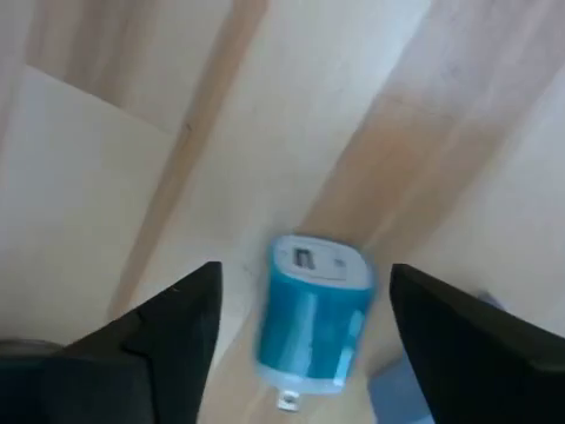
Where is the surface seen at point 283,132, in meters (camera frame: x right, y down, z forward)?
(0.000, -0.022, 0.105)

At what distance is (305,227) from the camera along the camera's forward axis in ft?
0.380

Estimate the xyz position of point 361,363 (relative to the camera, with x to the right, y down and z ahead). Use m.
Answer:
(0.028, 0.054, 0.138)

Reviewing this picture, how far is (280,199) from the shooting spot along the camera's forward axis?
0.368ft

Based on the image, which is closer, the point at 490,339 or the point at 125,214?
the point at 490,339

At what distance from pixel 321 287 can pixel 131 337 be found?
0.143ft

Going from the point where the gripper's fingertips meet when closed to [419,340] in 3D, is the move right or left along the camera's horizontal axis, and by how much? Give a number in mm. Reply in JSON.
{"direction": "right", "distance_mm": 25}

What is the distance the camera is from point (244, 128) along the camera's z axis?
0.104 m

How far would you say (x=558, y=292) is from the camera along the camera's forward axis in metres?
0.127

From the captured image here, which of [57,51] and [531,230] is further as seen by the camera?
[531,230]

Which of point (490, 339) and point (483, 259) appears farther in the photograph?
point (483, 259)

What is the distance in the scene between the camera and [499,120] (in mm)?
105

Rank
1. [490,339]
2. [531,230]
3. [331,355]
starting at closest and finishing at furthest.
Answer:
[490,339], [331,355], [531,230]

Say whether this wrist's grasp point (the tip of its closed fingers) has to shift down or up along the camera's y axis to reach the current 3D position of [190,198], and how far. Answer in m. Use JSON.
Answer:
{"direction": "up", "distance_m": 0.023}

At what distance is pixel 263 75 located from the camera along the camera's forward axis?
99 millimetres

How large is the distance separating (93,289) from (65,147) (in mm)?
47

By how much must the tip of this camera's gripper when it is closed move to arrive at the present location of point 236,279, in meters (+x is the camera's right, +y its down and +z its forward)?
(-0.022, 0.003, 0.013)

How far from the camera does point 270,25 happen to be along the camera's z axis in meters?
0.094

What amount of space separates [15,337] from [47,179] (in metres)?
0.063

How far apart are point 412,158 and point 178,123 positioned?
0.215 ft

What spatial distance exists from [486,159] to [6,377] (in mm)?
116

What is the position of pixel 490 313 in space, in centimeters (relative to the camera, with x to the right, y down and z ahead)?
(4.1, 2.0, 7.5)

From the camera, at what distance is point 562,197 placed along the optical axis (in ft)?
0.373

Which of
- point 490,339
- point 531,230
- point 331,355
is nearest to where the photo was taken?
point 490,339

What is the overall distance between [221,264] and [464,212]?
0.075 metres

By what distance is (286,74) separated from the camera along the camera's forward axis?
0.099m

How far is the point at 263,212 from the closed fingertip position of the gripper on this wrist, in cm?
2.3
